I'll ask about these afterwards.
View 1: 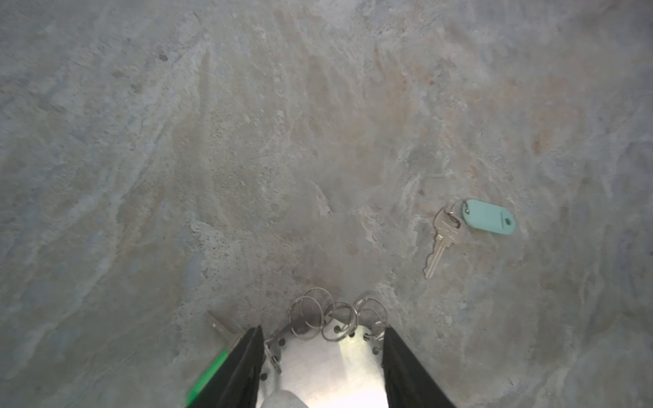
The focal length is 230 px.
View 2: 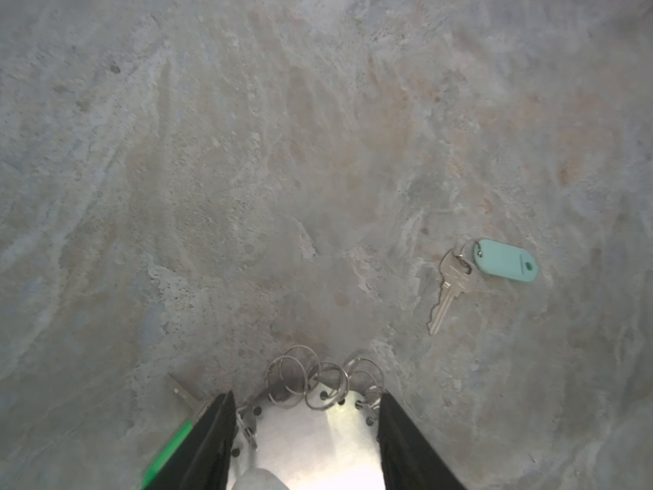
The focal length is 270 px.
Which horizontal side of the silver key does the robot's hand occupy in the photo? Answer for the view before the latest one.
left
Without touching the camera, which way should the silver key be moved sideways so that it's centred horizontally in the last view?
left
